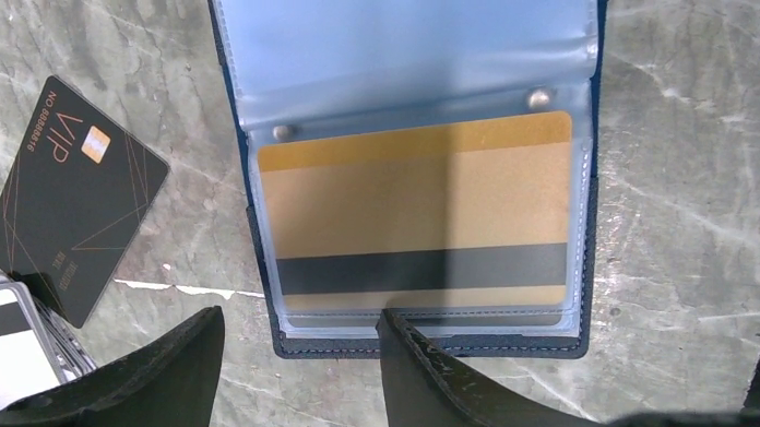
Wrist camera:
[request] Sweeping your eyes across from the left edge, would the black VIP card at column 87, row 175 be seen after or before the midpoint?
[reply] before
[request] Reading the photo left to right like a line of English text, do you come to the black VIP card at column 87, row 175 after or before the photo's centre?
[reply] before
